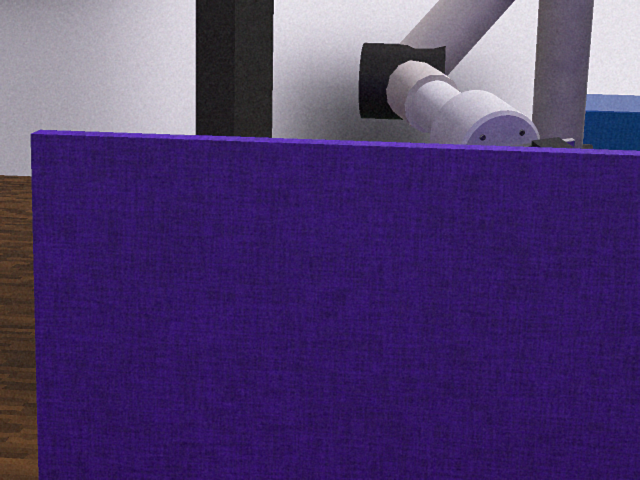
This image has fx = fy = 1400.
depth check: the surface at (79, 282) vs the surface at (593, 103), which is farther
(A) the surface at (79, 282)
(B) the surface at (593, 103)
(B) the surface at (593, 103)
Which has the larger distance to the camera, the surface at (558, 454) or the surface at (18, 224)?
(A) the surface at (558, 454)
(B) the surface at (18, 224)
(B) the surface at (18, 224)
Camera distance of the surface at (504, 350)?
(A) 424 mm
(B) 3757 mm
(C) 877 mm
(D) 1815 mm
(C) 877 mm
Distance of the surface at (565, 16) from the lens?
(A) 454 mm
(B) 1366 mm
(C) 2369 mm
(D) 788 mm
(B) 1366 mm
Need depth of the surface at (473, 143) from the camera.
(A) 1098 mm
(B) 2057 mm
(A) 1098 mm
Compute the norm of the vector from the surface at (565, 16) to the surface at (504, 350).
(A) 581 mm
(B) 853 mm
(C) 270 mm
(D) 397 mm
(A) 581 mm
